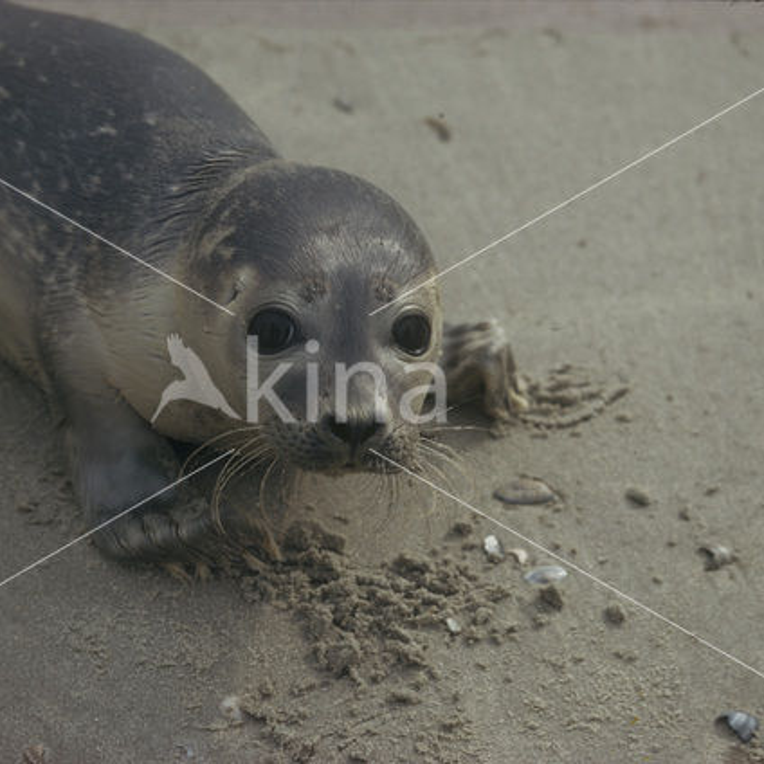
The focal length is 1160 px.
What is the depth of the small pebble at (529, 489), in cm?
328.7
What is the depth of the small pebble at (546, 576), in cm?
304.7
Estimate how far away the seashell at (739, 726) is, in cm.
274.4
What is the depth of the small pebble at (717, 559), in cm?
314.8
